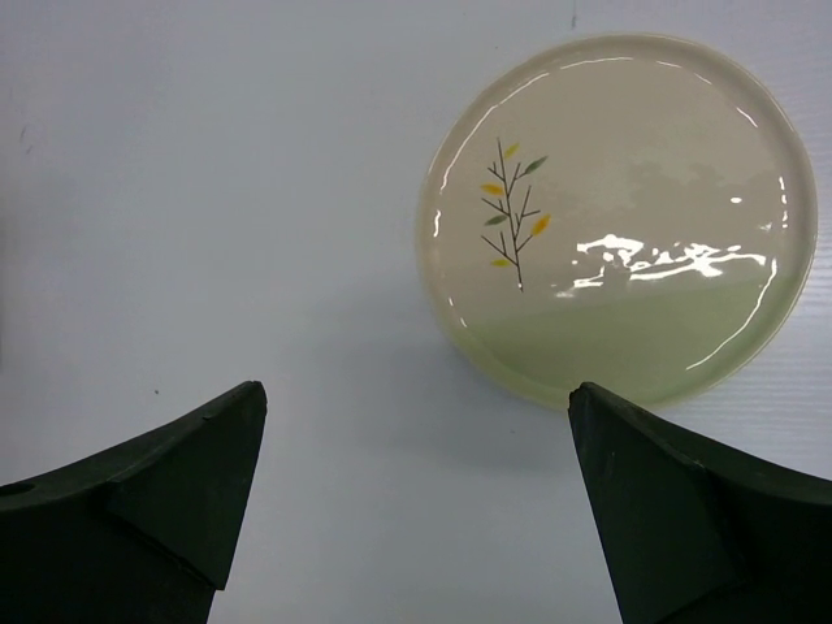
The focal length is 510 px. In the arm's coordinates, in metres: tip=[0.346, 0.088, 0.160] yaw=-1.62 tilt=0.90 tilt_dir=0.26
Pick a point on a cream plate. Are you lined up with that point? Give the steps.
Cream plate: pixel (619, 208)
Going straight down, the gripper lands at: (520, 349)
Gap right in the picture ≈ 0.056 m
Gap up in the picture ≈ 0.080 m
Picture right, in the arm's axes = (cos(yaw), sin(yaw)) = (cos(-1.62), sin(-1.62)) = (-0.049, -0.999)
Picture up, in the arm's axes = (-sin(yaw), cos(yaw)) = (0.999, -0.049)
Move = gap right × picture right + gap up × picture up = 0.056 × (-0.049, -0.999) + 0.080 × (0.999, -0.049) = (0.077, -0.060) m
Target = tip + move = (0.346, 0.088) + (0.077, -0.060) = (0.423, 0.028) m
Distance to move = √(0.077² + (-0.060)²) = 0.098 m
Lined up (within 0.02 m)? 0.098 ≥ 0.02, so no
